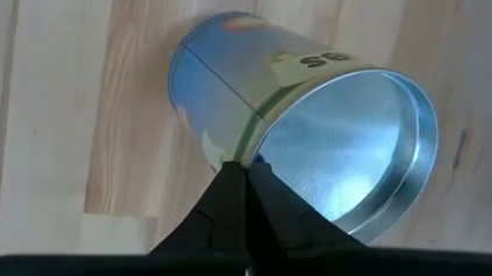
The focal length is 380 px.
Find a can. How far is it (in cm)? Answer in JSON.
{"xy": [280, 100], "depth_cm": 11.0}
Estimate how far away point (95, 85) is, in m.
0.19
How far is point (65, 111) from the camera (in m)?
0.19
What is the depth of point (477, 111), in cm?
26.2
